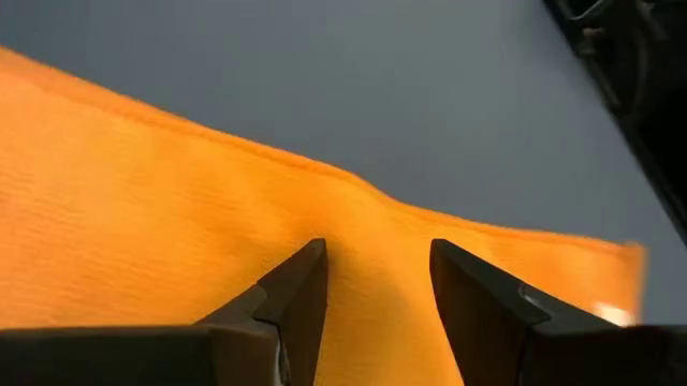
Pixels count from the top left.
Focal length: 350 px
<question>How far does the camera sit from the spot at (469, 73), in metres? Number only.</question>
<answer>0.215</answer>
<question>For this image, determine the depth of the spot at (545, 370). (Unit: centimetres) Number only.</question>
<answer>5.4</answer>
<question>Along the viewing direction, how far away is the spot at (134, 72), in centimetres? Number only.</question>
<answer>13.4</answer>
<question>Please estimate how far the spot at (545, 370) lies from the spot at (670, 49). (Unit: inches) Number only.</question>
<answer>10.7</answer>
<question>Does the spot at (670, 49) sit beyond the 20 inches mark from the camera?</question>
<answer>Nope</answer>
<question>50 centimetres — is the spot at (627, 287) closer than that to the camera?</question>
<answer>Yep</answer>
